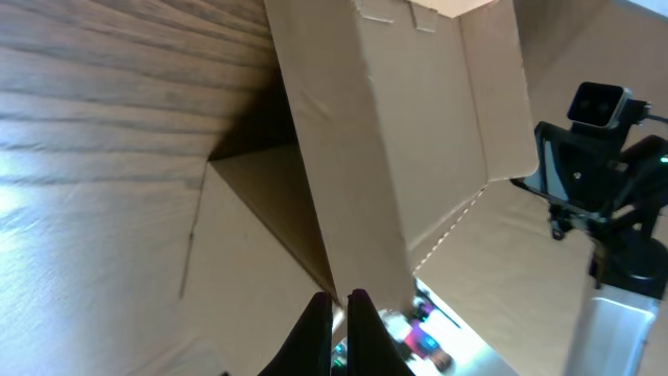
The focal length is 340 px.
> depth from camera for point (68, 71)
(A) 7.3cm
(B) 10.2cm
(B)
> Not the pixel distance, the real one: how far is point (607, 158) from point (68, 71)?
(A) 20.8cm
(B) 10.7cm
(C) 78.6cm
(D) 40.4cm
(D)
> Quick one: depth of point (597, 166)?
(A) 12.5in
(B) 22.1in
(A)
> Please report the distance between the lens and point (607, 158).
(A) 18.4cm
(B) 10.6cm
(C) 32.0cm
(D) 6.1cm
(C)
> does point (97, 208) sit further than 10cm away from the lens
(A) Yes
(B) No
(A)
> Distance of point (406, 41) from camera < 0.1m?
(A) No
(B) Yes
(A)
